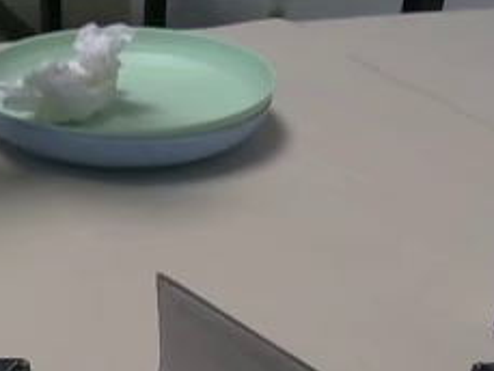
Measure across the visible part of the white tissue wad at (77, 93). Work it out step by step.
True size ≈ 3.9 cm
Endpoints: (56, 58), (90, 115)
Size in the image = √((90 - 56)² + (115 - 58)²) = 66 px
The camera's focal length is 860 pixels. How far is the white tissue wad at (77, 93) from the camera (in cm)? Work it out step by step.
Distance from the camera = focal length × true size / size in the image = 860 × 3.9 / 66 = 50.8 cm
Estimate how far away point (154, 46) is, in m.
0.608
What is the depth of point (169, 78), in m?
0.587
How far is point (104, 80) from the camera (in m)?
0.511
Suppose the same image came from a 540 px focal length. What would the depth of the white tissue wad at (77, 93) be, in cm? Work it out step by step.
Distance from the camera = focal length × true size / size in the image = 540 × 3.9 / 66 = 31.9 cm
